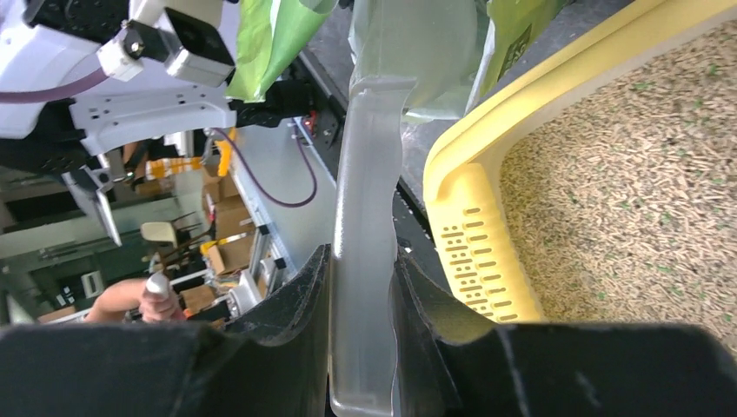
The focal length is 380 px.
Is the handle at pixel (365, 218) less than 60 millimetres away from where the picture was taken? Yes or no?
no
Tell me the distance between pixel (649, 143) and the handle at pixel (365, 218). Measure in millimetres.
245
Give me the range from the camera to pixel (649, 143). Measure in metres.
0.262
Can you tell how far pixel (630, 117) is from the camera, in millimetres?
271
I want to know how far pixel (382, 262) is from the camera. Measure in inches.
5.0
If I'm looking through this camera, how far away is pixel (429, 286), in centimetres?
10.0
